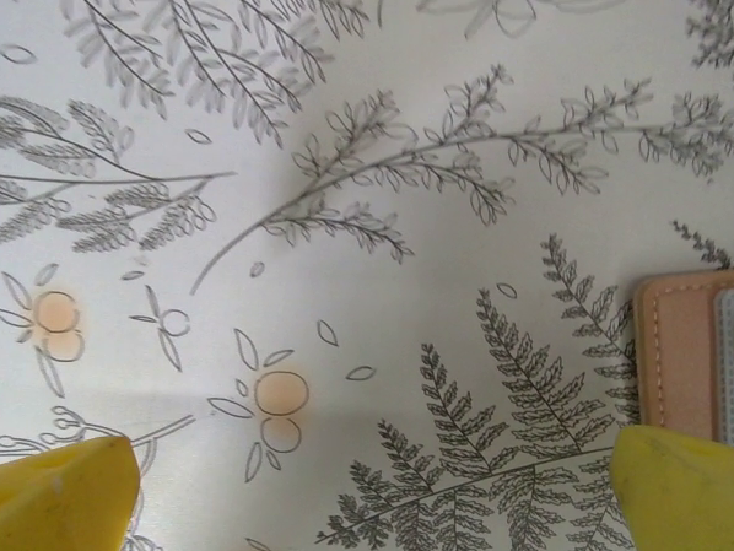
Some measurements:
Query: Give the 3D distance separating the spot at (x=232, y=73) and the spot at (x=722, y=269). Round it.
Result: 12 centimetres
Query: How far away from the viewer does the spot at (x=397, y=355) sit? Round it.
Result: 11 centimetres
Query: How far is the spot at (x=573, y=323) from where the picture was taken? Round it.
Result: 11 centimetres
